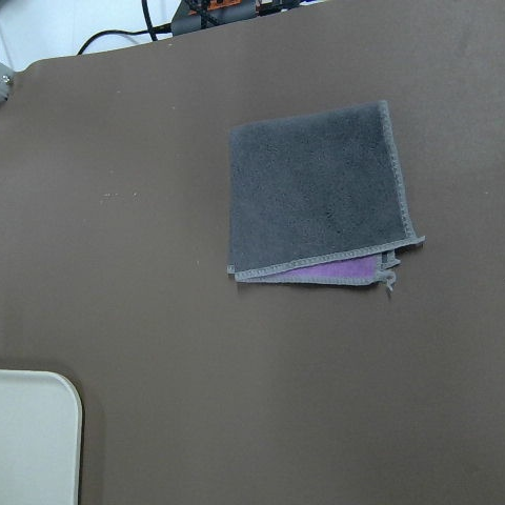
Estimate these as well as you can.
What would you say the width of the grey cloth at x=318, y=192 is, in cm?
Roughly 12.6cm.
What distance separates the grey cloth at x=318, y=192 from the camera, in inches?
The camera is 13.9in from the grey cloth at x=318, y=192.
